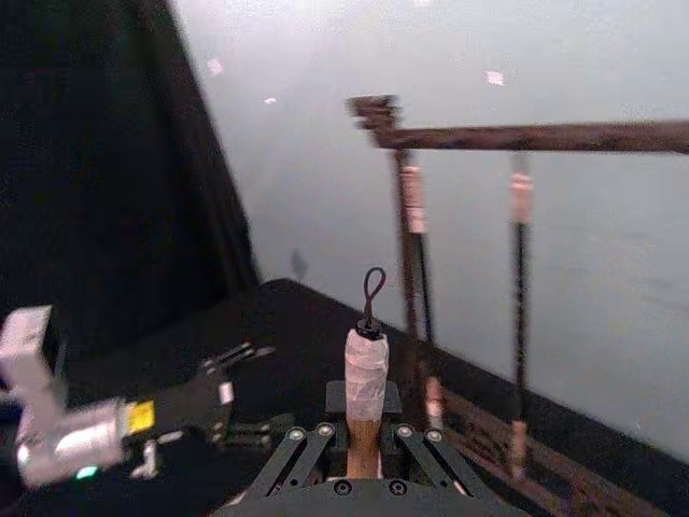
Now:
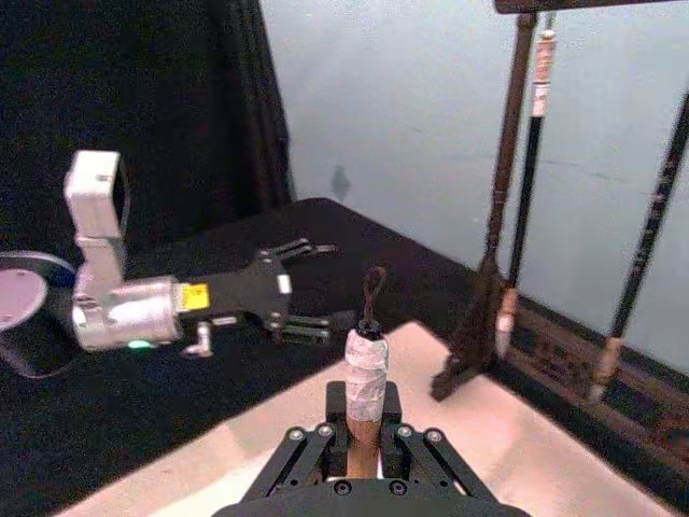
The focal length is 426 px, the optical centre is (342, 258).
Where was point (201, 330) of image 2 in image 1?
[148, 449]
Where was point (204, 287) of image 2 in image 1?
[149, 405]
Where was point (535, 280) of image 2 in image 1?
[479, 349]
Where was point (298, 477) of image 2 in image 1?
on the gripper
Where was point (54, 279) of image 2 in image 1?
[2, 417]
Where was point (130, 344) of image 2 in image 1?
[77, 473]
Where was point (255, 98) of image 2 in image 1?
[213, 193]
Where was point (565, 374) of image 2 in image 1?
[493, 454]
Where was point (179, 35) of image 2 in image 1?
[135, 146]
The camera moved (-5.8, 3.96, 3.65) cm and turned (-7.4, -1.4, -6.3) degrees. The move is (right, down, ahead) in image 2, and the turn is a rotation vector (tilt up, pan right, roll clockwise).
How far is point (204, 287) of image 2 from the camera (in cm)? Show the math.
Match in image 1: (149, 405)
Lens distortion: small
Without the rotation = (149, 405) rotated by (7.4, 1.4, 6.3) degrees = (156, 324)
Parallax in x = 156 − 204 = -48 px
Pixels from centre = 156 − 342 = -186 px
Depth = (focal length × move right − pixels from centre × move ahead) / parallax = (426 × (-5.8) − (-186) × 3.65) / (-48) = (-2470.8 − (-678.9)) / (-48) = -1791.9 / (-48) = 37.3 cm
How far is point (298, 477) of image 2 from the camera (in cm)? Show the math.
Match in image 1: it moves with the camera, so can't triangulate
Estimated depth ≈ 11.3 cm
